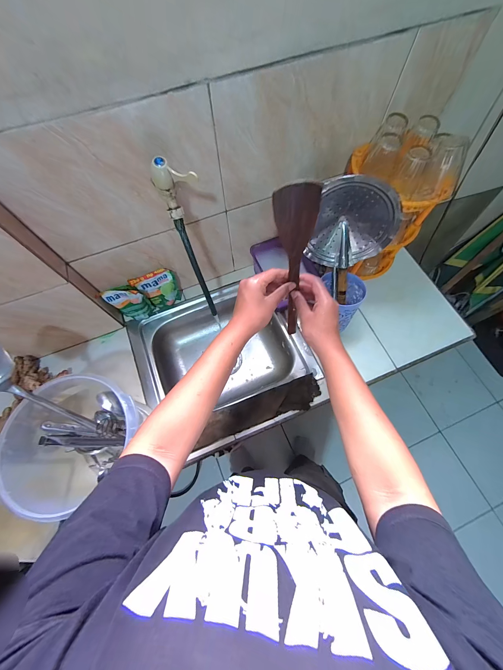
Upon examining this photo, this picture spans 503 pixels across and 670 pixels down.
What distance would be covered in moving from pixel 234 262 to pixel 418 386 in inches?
54.69

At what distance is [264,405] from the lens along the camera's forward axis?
70.4cm

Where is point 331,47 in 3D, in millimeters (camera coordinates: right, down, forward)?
(135, -481, 423)

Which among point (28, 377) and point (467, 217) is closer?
point (28, 377)

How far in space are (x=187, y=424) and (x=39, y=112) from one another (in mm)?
502

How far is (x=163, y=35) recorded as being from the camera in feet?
1.148

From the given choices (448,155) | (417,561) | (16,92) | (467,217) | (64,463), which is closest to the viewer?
(417,561)

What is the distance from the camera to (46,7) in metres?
0.298

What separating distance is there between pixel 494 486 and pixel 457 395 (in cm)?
48.7

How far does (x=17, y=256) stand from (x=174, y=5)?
18.05 inches

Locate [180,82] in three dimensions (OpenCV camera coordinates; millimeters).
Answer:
(-111, -398, 398)

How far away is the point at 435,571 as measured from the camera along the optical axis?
0.238 metres

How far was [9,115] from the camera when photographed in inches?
13.98

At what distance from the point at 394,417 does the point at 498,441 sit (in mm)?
514

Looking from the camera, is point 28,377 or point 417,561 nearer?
point 417,561

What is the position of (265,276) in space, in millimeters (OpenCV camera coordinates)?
(26, -106, 460)

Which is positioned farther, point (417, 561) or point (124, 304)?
point (124, 304)

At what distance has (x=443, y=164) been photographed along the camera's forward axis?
0.479m

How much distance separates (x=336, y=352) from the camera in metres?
0.443

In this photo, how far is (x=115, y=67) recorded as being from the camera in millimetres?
359

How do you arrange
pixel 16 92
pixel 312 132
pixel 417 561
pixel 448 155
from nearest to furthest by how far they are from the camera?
1. pixel 417 561
2. pixel 16 92
3. pixel 448 155
4. pixel 312 132

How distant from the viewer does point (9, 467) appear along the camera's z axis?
0.621m

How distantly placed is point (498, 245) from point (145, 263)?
177.0 cm
